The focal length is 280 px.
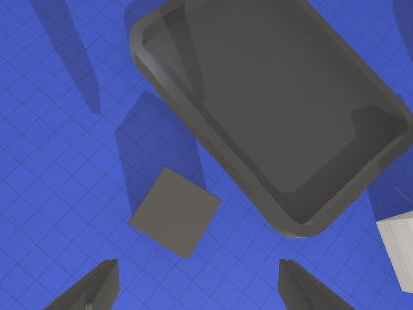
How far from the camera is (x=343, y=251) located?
0.19 m

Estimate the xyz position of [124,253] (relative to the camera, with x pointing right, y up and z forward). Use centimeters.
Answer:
(-5.2, -6.2, 17.1)

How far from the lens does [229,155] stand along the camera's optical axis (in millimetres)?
185

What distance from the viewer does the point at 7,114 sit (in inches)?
7.39

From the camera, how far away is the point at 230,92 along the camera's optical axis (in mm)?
214

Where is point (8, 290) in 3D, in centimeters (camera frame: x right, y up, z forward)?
(-11.7, -8.0, 15.5)

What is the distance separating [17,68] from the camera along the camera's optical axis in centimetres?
19.9

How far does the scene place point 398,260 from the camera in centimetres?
19.0

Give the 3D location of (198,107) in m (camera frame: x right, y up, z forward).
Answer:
(-0.006, 0.033, 0.207)

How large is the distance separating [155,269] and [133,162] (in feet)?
0.24

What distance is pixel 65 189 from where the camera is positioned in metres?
0.18

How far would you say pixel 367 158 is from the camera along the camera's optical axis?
0.21 meters

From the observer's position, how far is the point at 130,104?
0.20 m
